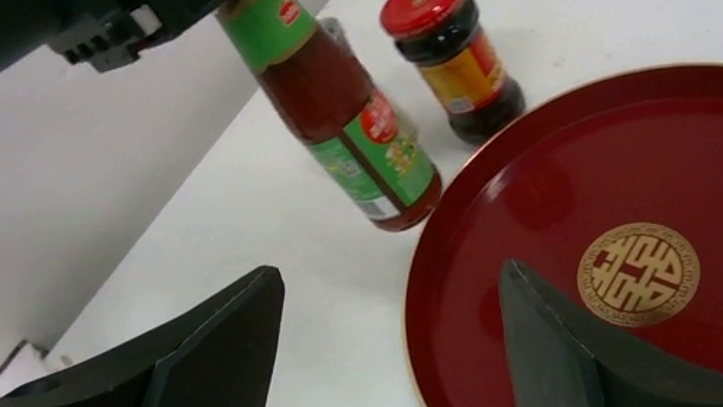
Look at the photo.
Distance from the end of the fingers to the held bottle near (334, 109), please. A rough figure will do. 15 centimetres.
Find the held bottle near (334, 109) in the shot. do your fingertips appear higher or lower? Lower.
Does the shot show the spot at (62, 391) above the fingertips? No.
